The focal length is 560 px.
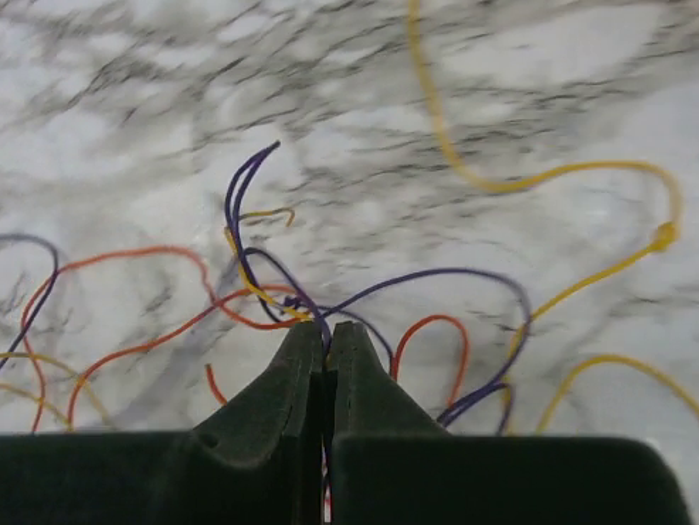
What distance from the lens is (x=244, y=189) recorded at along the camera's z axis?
0.23 m

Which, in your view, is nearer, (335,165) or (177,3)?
(335,165)

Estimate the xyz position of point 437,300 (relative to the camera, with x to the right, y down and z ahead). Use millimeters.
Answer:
(33, 14, 207)

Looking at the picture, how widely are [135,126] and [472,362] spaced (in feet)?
0.57

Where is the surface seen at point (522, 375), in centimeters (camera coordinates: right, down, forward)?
(6.2, 4.0, 19.8)

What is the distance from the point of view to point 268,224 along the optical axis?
0.23 meters

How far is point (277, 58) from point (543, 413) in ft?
0.56

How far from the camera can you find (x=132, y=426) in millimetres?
243

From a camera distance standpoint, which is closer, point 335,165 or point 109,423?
point 335,165

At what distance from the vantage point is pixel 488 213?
203 mm

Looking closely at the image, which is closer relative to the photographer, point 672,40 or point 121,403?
point 672,40

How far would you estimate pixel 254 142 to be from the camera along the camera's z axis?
23.0 cm

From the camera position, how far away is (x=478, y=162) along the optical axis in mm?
205

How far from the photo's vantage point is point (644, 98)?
18.9 cm

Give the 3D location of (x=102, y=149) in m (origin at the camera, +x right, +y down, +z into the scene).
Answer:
(-0.111, -0.051, 0.251)

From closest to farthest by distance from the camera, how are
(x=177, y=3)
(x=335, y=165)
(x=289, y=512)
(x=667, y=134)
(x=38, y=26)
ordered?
(x=289, y=512) → (x=667, y=134) → (x=335, y=165) → (x=177, y=3) → (x=38, y=26)

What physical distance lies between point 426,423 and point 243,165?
0.17 m

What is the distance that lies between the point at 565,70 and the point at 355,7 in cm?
8.4

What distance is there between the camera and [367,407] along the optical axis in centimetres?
8.8

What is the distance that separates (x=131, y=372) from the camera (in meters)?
0.24

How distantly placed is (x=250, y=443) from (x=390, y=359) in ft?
0.47

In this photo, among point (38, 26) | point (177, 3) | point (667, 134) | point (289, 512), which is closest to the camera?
point (289, 512)

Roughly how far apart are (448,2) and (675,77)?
8.5cm
